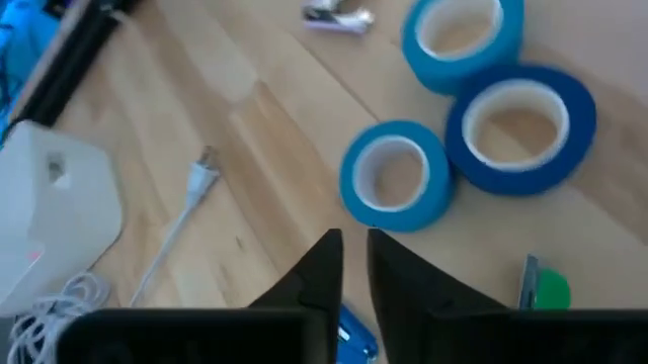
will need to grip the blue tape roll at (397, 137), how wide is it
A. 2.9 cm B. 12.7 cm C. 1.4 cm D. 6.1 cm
D
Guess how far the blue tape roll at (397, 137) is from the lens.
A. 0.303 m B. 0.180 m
B
